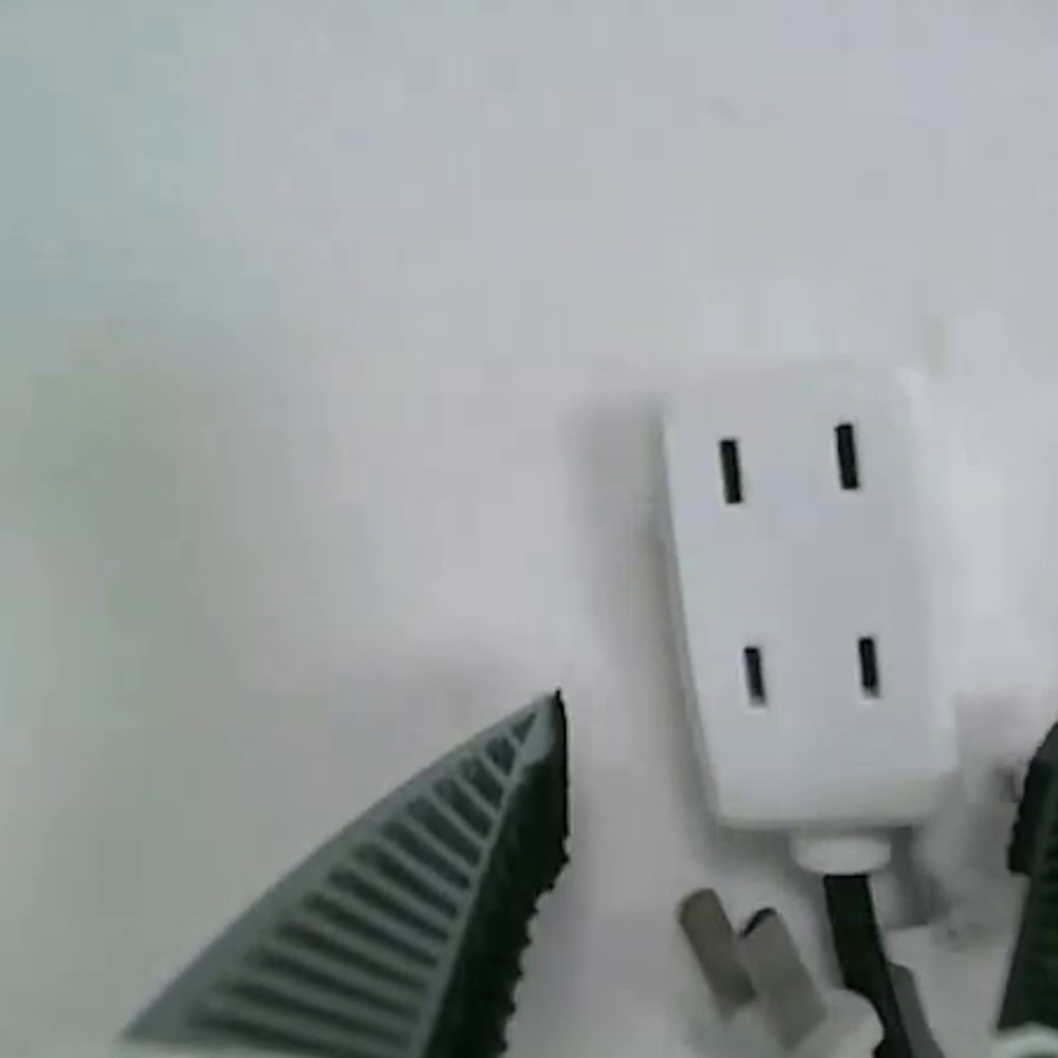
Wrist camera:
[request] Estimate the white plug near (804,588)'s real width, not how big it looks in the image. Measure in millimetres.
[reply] 31
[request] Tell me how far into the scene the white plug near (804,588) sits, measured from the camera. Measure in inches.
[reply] 5.1
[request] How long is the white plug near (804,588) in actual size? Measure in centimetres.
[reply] 5.7
